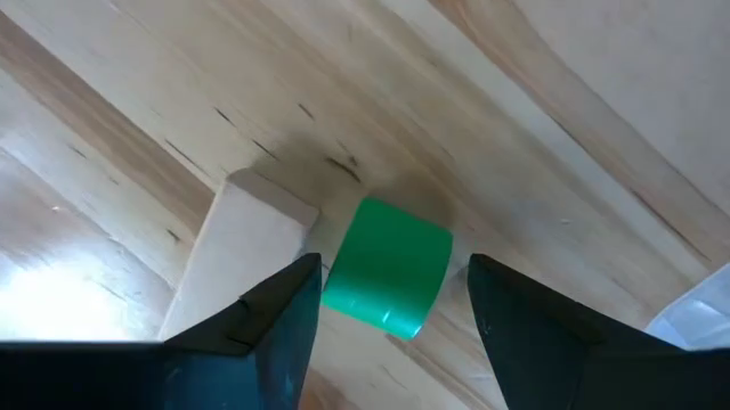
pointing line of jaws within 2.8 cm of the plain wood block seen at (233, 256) Nope
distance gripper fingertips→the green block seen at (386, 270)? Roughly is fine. 1 cm
